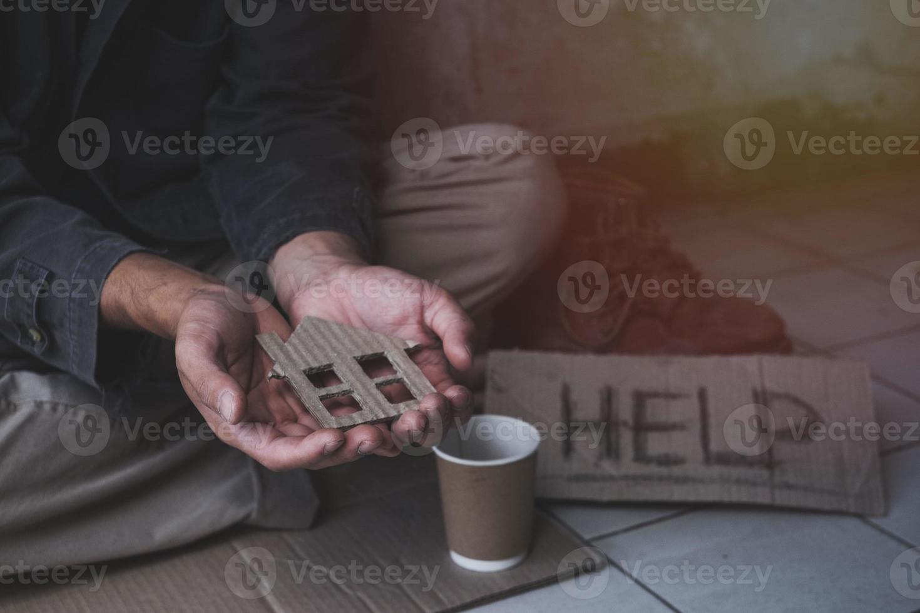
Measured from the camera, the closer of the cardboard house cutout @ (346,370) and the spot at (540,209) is the cardboard house cutout @ (346,370).
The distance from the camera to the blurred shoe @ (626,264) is 4.5 ft.
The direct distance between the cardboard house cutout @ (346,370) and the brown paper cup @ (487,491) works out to 0.5 ft.
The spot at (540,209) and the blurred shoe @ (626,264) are 0.5 ft apart.
